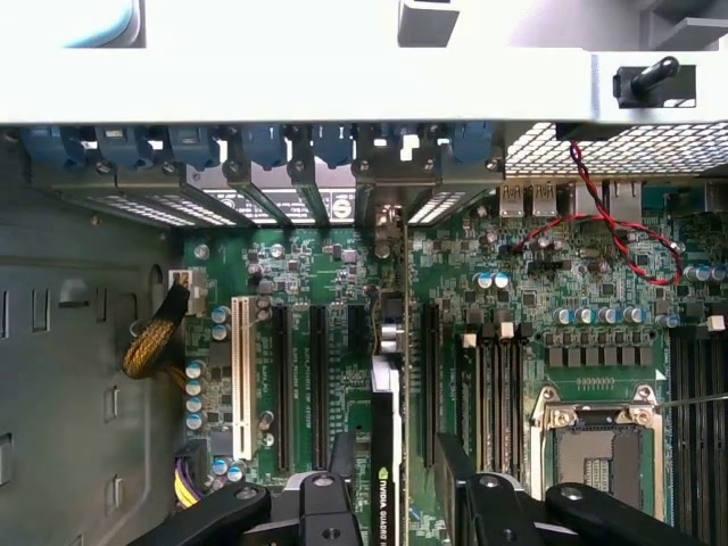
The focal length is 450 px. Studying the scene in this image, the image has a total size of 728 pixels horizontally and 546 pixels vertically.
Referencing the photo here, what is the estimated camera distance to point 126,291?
0.665 feet

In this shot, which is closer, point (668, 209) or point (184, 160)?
point (184, 160)

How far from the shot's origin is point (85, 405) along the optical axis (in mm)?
170

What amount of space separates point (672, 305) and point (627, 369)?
45mm

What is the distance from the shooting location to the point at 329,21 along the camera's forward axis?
10.85 inches

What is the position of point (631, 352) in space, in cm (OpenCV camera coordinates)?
(14.9, 4.1, 24.7)

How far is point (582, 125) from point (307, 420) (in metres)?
0.20

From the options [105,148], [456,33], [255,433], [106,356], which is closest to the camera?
[105,148]

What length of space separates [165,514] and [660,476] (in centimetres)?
27.5

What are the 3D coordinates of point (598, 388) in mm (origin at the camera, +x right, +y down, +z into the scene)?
(134, 63, 253)

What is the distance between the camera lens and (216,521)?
90mm

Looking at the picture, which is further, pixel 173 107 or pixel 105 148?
pixel 105 148

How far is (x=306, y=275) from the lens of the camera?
25.1 centimetres

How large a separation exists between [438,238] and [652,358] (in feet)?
0.45

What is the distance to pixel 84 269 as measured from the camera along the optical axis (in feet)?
0.56

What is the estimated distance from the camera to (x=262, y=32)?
27.4 centimetres

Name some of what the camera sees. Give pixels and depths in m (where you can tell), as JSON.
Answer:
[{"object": "gpu", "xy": [386, 456], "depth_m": 0.171}, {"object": "red wire", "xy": [620, 233]}]

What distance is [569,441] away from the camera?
250mm
